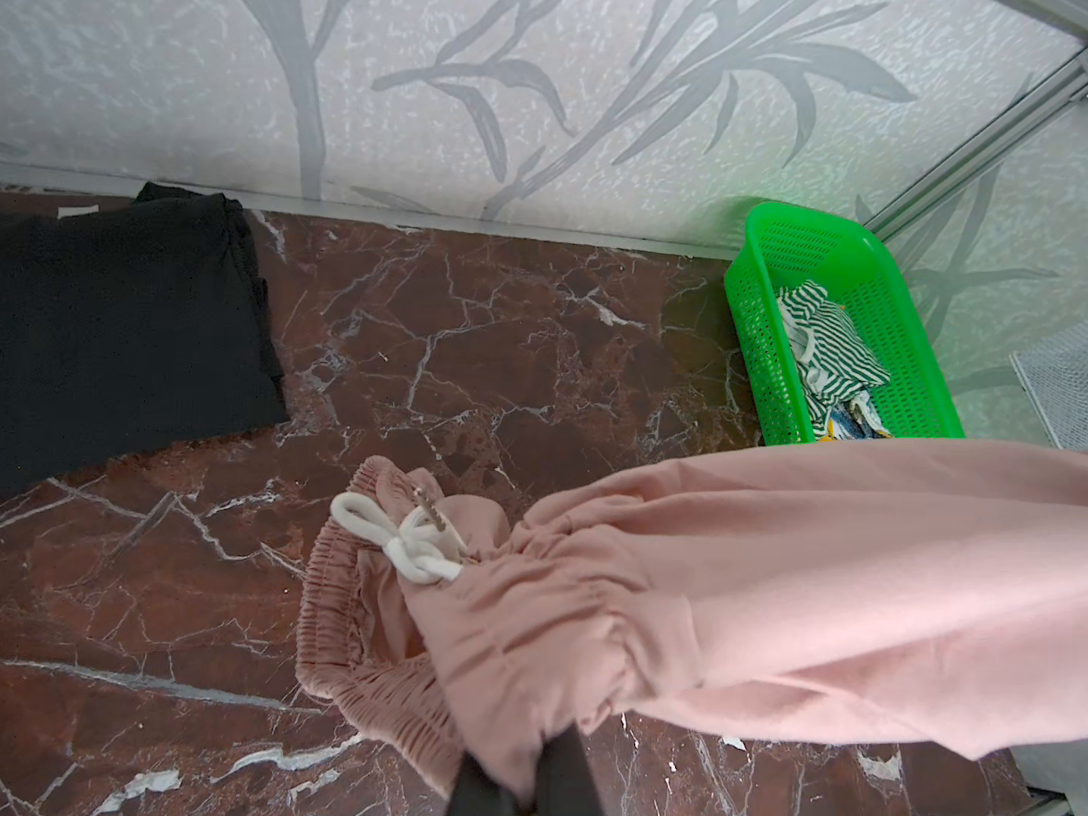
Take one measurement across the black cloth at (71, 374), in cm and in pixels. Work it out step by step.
True size ≈ 18.9 cm
Opposite edges: (51, 218), (83, 466)
Size in the image = sqrt((83 - 51)^2 + (466 - 218)^2) = 250 px
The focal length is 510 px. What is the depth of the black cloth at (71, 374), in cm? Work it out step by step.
Distance from the camera = focal length * true size / size in the image = 510 * 18.9 / 250 = 38.6 cm
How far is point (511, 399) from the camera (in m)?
0.552
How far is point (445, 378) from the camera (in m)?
0.534
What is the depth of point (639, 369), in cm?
62.9
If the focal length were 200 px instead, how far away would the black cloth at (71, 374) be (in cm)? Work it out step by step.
Distance from the camera = focal length * true size / size in the image = 200 * 18.9 / 250 = 15.1 cm
